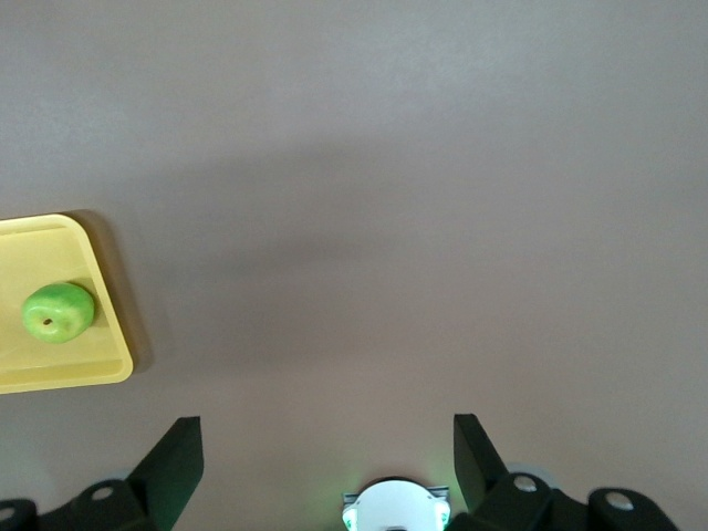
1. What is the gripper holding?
Nothing.
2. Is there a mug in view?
No, there isn't.
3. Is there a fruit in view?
Yes, there is.
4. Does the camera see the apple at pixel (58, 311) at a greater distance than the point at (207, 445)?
No.
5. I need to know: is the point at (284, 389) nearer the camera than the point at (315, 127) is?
No.
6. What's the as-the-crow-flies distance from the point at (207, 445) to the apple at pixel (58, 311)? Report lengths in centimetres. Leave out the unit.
33
